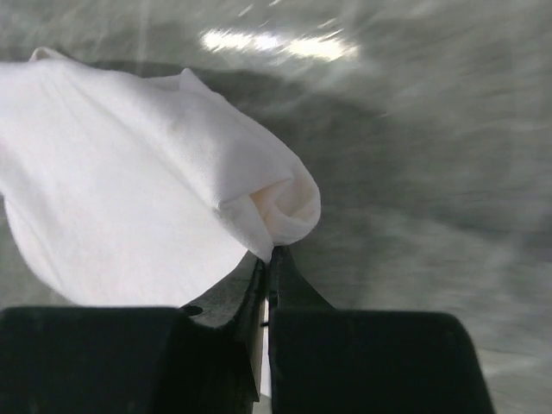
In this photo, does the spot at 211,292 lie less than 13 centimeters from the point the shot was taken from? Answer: yes
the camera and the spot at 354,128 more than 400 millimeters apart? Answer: no
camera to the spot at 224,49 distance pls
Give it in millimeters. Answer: around 179 millimeters
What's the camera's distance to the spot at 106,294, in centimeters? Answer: around 27.3 centimeters
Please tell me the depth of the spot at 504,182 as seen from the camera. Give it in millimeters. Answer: around 143 millimeters
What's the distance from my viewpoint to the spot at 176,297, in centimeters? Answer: around 23.8 centimeters
